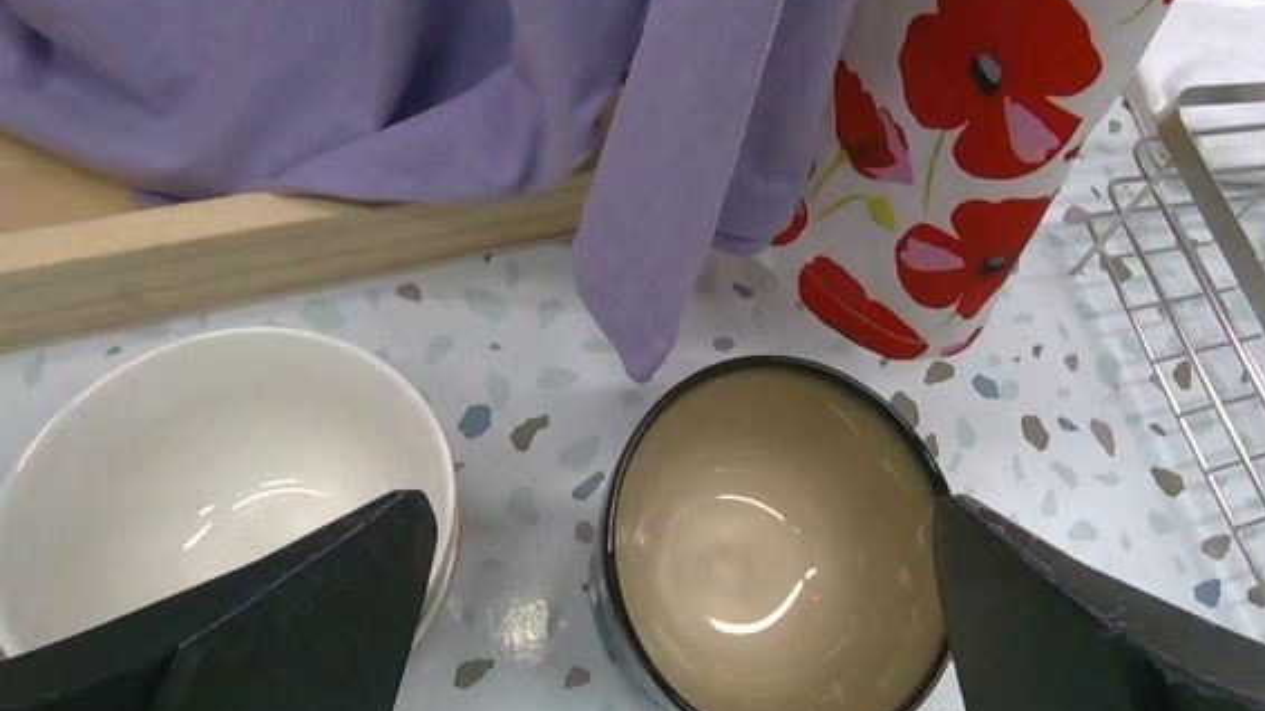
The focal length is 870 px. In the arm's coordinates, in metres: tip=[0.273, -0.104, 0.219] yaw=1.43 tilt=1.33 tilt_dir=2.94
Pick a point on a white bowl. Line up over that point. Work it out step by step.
White bowl: at (213, 466)
Spot straight below the gripper: (564, 682)
Offset right in the picture ≈ -0.122 m
Offset up in the picture ≈ 0.054 m
Picture right, in the arm's axes = (cos(yaw), sin(yaw)) = (cos(1.43), sin(1.43)) = (0.140, 0.990)
Picture up, in the arm's axes = (-sin(yaw), cos(yaw)) = (-0.990, 0.140)
Move = offset right × picture right + offset up × picture up = -0.122 × (0.140, 0.990) + 0.054 × (-0.990, 0.140) = (-0.071, -0.113) m
New position = tip + move = (0.273, -0.104) + (-0.071, -0.113) = (0.202, -0.217) m
Distance to move = √((-0.071)² + (-0.113)²) = 0.133 m
Lined up already (within 0.02 m)? 0.133 ≥ 0.02, so no
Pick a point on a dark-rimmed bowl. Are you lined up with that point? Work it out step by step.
Dark-rimmed bowl: at (772, 553)
Spot straight below the gripper: (564, 682)
Offset right in the picture ≈ 0.069 m
Offset up in the picture ≈ 0.042 m
Picture right, in the arm's axes = (cos(yaw), sin(yaw)) = (cos(1.43), sin(1.43)) = (0.140, 0.990)
Picture up, in the arm's axes = (-sin(yaw), cos(yaw)) = (-0.990, 0.140)
Move = offset right × picture right + offset up × picture up = 0.069 × (0.140, 0.990) + 0.042 × (-0.990, 0.140) = (-0.032, 0.074) m
New position = tip + move = (0.273, -0.104) + (-0.032, 0.074) = (0.241, -0.030) m
Distance to move = √((-0.032)² + 0.074²) = 0.081 m
Lined up (within 0.02 m)? 0.081 ≥ 0.02, so no
